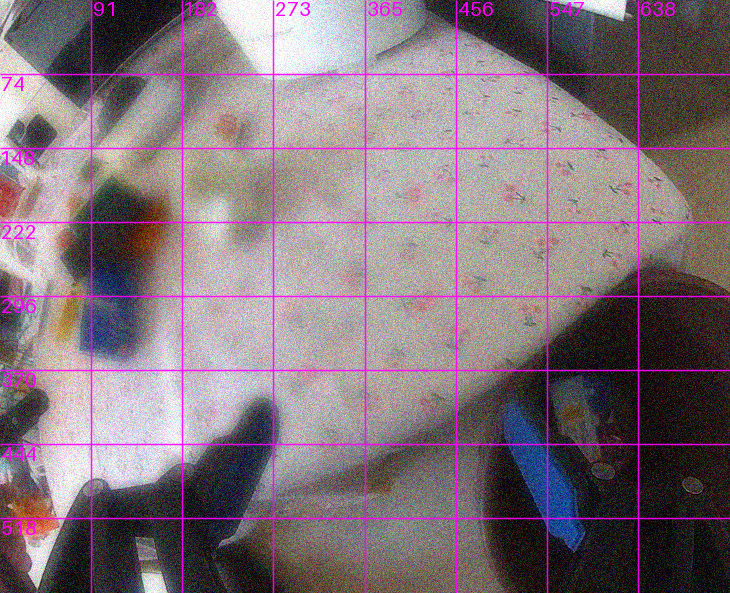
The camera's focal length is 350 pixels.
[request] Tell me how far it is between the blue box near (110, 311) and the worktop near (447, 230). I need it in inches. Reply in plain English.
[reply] approx 11.6 in
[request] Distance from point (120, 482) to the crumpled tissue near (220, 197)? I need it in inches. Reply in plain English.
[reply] About 10.6 in apart.
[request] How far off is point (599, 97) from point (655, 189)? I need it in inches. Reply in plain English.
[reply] ~10.0 in
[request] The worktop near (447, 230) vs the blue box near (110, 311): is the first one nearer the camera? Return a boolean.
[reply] true
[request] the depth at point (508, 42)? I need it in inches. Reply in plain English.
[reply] The depth is 14.6 in.
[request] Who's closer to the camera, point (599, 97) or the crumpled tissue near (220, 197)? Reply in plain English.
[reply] The crumpled tissue near (220, 197) is nearer the lens.
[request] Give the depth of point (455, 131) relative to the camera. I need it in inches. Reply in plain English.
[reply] 8.9 in from the camera.
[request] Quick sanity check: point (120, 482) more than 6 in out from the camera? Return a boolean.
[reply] true
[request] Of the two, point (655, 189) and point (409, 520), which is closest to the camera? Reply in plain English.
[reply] Point (655, 189) is nearer.
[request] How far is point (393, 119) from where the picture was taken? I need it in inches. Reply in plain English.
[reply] 9.8 in, roughly.
